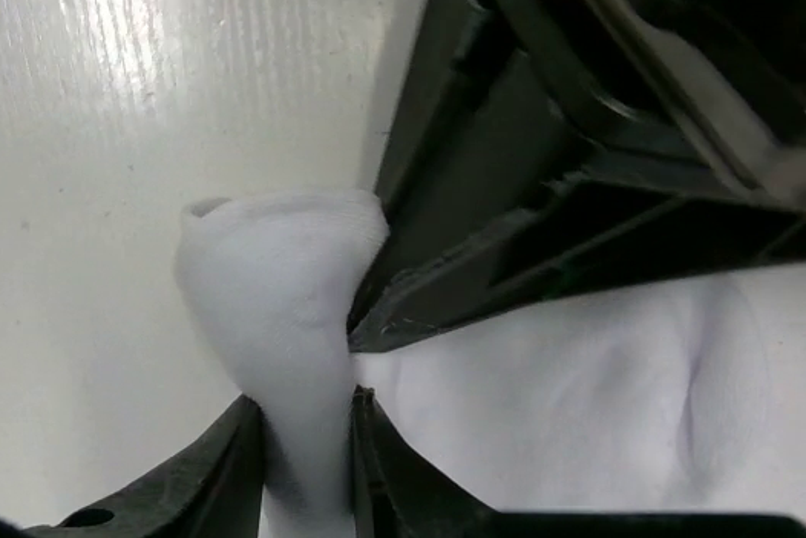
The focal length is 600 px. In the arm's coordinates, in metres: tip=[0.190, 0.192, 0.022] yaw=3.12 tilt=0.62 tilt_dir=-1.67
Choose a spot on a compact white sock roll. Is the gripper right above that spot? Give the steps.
Compact white sock roll: pixel (271, 265)
Spot straight below the gripper: (307, 405)
Error right in the picture ≈ -0.008 m
Error up in the picture ≈ 0.037 m
Picture right, in the arm's axes = (cos(yaw), sin(yaw)) = (cos(3.12), sin(3.12)) = (-1.000, 0.022)
Picture up, in the arm's axes = (-sin(yaw), cos(yaw)) = (-0.022, -1.000)
Move = error right · picture right + error up · picture up = -0.008 · (-1.000, 0.022) + 0.037 · (-0.022, -1.000) = (0.007, -0.037) m
Goal = tip + move = (0.190, 0.192) + (0.007, -0.037) = (0.197, 0.155) m
Distance to move = √(0.007² + (-0.037)²) = 0.038 m
Lined up (within 0.02 m)? 0.038 ≥ 0.02, so no
